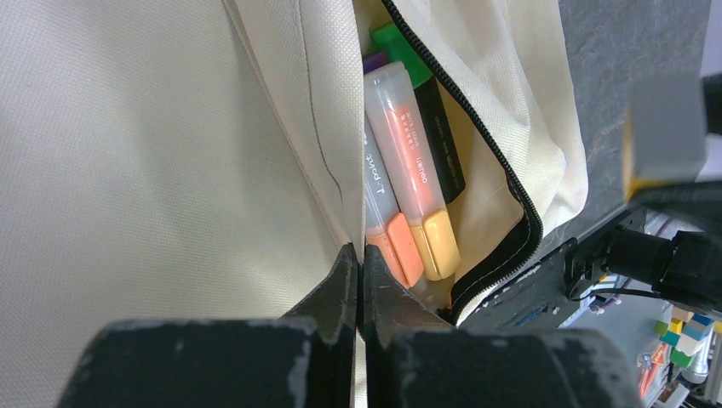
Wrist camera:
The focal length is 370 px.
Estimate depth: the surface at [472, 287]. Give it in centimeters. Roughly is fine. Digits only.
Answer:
20
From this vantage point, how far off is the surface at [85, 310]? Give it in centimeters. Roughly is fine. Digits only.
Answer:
13
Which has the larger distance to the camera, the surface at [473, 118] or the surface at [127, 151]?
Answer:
surface at [473, 118]
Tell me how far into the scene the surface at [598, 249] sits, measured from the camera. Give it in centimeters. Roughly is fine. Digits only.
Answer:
48
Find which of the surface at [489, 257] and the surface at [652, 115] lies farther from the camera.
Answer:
surface at [489, 257]
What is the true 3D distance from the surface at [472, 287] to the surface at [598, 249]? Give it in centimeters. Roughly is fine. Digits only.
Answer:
38
